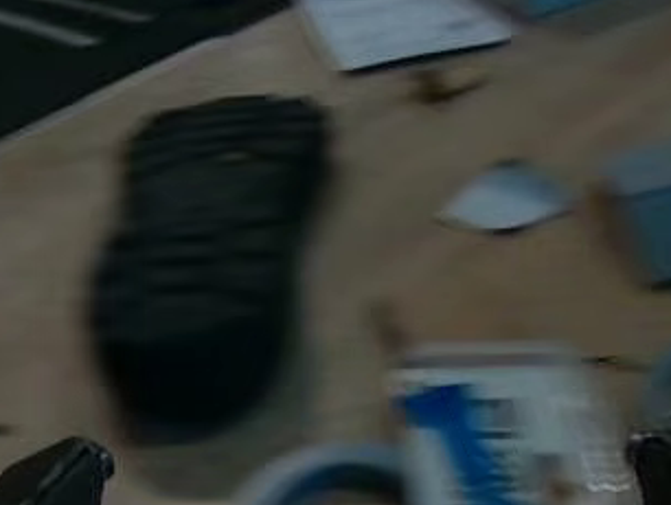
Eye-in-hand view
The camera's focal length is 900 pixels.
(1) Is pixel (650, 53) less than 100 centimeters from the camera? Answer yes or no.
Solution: Yes
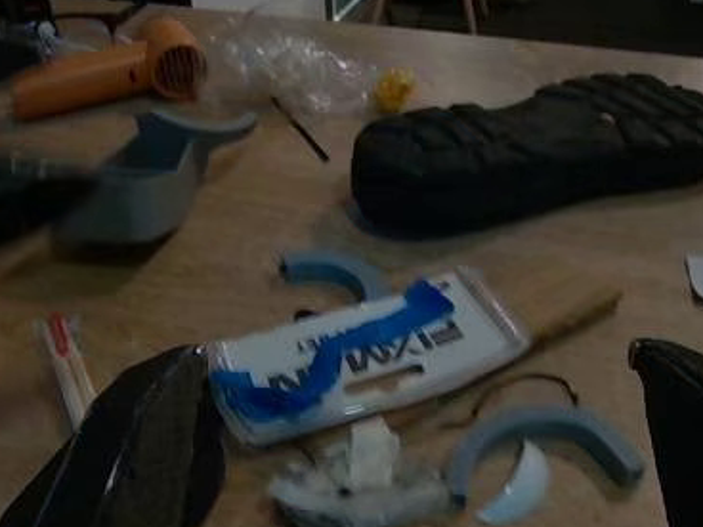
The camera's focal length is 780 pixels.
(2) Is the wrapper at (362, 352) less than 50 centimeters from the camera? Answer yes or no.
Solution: Yes
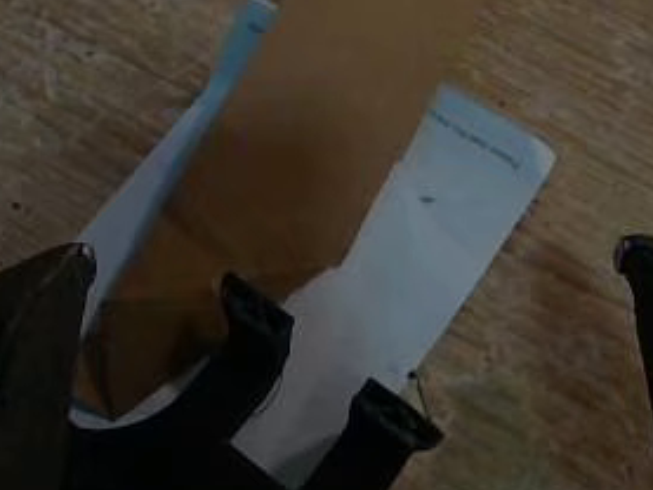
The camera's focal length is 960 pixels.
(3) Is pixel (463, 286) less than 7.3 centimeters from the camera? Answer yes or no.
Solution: No
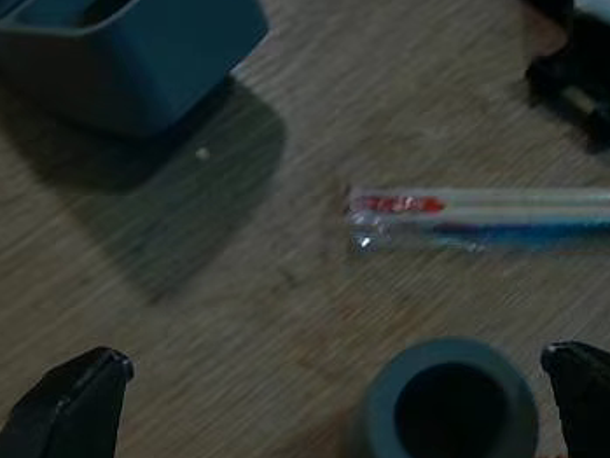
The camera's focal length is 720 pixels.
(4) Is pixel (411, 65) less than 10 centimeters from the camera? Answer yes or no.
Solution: No
